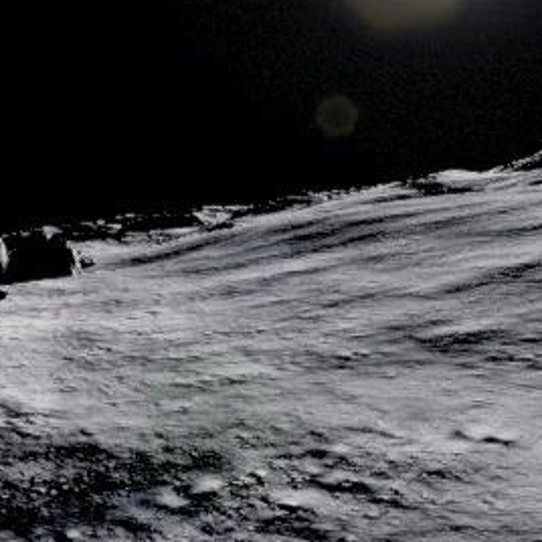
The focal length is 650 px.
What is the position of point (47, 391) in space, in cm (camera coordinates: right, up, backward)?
(-1133, -596, -3508)

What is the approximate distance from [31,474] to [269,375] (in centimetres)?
1148

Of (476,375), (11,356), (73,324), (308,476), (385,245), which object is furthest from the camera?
(385,245)

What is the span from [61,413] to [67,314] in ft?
104

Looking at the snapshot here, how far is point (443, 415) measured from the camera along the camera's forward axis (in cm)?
2403

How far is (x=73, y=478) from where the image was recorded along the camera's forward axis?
978 inches

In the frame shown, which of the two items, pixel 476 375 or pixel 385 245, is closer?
pixel 476 375

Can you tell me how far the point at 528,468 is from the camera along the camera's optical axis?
18.9 metres

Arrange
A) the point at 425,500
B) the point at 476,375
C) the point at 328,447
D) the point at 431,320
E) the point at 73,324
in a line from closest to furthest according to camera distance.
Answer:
the point at 425,500, the point at 328,447, the point at 476,375, the point at 431,320, the point at 73,324

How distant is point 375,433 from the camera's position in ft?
77.5

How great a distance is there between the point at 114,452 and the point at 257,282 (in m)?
43.9

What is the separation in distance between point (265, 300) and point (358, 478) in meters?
35.7

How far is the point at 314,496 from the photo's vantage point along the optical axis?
20042mm

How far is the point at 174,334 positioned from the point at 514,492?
3103cm

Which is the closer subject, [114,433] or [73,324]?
[114,433]

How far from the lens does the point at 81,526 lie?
21.3m

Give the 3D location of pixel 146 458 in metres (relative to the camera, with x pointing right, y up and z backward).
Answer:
(-4.50, -6.76, -25.40)

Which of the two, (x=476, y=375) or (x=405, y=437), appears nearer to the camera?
(x=405, y=437)

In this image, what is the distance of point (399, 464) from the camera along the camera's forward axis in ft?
68.7

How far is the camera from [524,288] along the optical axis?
1612 inches

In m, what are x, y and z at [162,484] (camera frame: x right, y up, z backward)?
(-3.52, -6.97, -23.01)

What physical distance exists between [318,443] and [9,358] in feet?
83.9

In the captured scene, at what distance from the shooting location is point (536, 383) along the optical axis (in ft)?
83.2
